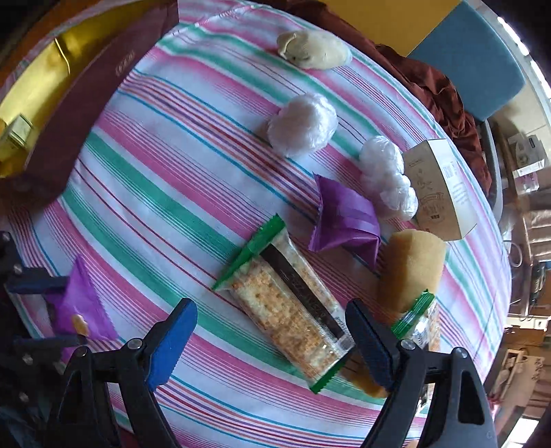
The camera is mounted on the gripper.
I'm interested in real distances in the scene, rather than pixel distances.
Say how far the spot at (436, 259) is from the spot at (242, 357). 7 in
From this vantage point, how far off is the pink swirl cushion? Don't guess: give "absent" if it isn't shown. absent
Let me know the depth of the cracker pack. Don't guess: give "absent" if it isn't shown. 5 in
